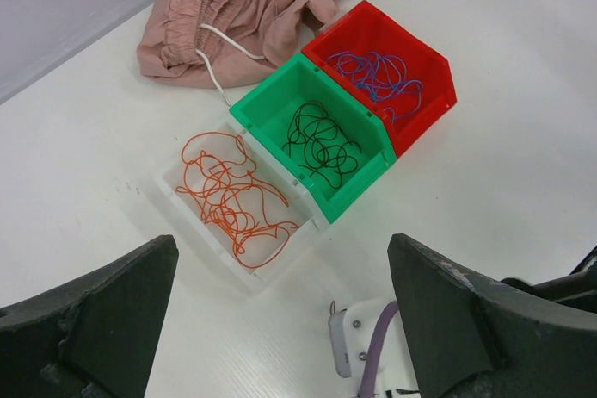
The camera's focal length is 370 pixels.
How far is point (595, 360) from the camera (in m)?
0.05
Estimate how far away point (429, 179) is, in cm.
49.4
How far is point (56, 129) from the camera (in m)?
0.54
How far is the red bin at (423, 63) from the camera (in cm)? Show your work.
Physical size ≈ 18.0 cm
Opposite edges: (341, 19), (434, 121)
Size in pixels = √((434 − 341)² + (121 − 19)²) = 138 px
Depth = focal length × physical size ÷ size in pixels = 370 × 18.0 ÷ 138 = 48.3 cm
